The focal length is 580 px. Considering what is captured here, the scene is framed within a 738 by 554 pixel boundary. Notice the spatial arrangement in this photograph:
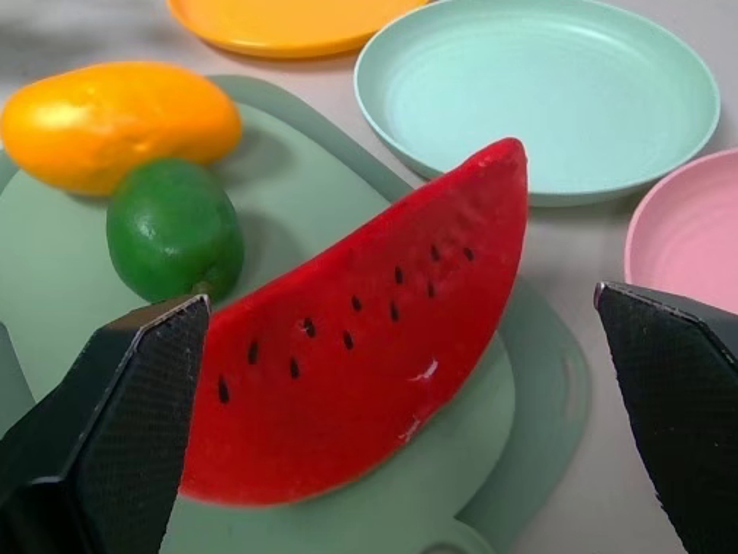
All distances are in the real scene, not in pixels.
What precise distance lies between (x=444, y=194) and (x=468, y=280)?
31mm

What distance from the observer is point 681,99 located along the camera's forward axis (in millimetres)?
318

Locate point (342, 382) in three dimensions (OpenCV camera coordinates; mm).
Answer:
(-8, 31, 170)

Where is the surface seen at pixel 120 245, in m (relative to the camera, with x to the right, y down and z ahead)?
(-0.098, -0.012, 0.223)

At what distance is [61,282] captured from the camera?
256 mm

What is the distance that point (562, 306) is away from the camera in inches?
9.51

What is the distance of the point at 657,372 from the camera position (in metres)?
0.084

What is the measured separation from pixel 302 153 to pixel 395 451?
17.1cm

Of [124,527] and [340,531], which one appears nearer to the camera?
[124,527]

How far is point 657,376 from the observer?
8.4cm

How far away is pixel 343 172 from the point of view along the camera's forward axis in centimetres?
30.0

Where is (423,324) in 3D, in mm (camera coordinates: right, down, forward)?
(17, 15, 185)

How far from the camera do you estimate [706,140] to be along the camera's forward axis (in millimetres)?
284

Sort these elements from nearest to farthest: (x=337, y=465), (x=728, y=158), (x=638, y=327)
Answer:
(x=638, y=327), (x=337, y=465), (x=728, y=158)

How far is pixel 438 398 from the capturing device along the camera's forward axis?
0.196 m

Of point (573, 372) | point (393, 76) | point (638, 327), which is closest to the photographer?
point (638, 327)

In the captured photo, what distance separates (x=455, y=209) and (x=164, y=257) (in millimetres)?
112

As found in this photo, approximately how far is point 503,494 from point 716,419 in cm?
13.8

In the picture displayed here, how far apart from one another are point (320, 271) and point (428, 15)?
27.5cm

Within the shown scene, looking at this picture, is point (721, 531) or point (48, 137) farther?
point (48, 137)

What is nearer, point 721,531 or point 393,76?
point 721,531

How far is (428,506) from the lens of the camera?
0.194 meters

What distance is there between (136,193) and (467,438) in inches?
6.23
